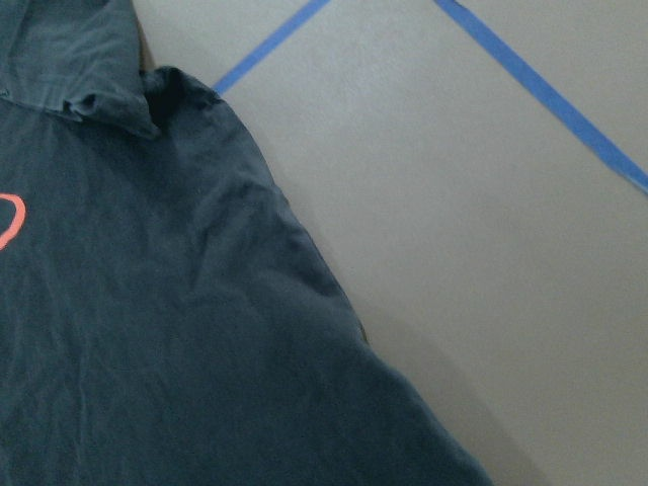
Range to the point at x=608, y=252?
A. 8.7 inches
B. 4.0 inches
A. 8.7 inches
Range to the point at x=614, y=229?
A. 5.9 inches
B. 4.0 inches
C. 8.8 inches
C. 8.8 inches
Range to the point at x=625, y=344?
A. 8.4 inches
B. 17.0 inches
A. 8.4 inches
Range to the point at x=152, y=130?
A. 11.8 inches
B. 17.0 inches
A. 11.8 inches
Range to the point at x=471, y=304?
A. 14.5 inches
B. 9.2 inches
B. 9.2 inches
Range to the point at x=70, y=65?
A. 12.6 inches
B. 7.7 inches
A. 12.6 inches
